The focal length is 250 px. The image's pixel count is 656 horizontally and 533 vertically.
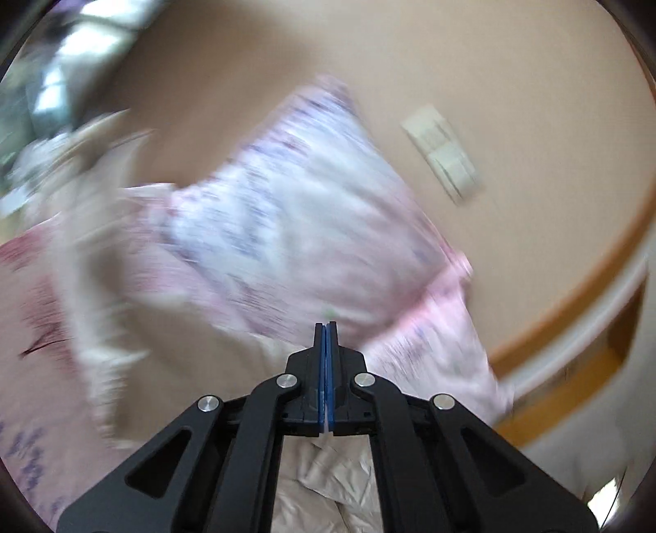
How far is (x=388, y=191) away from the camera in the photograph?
406 mm

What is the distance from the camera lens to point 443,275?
0.493 m

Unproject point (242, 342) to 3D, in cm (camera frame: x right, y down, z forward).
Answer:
(-12.4, 11.3, 34.9)

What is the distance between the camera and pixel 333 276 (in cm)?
42.5

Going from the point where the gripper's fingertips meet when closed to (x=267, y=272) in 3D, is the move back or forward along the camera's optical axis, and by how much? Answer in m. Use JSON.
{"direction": "forward", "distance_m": 0.266}

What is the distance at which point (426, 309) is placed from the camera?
0.518 m

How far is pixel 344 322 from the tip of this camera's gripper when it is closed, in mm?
338

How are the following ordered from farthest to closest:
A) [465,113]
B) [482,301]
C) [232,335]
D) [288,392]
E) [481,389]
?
[482,301] → [481,389] → [465,113] → [232,335] → [288,392]

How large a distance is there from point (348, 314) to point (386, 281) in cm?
9.2

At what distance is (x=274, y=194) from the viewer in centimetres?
39.2

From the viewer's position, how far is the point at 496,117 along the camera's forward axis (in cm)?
38.0

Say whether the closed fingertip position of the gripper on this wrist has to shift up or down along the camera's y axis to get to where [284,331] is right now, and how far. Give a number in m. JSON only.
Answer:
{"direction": "down", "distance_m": 0.077}

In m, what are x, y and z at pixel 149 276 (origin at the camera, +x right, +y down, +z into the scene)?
(-0.259, 0.015, 0.304)

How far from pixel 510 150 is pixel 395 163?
0.280 m

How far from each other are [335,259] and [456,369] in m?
0.378

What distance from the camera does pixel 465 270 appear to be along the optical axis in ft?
1.568

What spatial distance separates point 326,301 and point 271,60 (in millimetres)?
504

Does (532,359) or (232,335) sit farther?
(532,359)

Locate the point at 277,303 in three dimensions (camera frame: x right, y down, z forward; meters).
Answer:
(-0.080, 0.060, 0.409)

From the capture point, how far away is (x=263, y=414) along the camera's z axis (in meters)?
0.062

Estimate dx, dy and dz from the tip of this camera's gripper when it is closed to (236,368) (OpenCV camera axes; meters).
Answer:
(-0.121, 0.104, 0.177)

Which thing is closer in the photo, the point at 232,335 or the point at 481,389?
the point at 232,335

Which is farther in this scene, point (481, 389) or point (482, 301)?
point (482, 301)

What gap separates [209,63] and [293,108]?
0.849 feet

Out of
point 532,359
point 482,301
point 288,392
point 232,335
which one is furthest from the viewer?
point 532,359

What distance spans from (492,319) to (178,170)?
2.943ft

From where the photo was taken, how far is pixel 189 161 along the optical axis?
494 millimetres
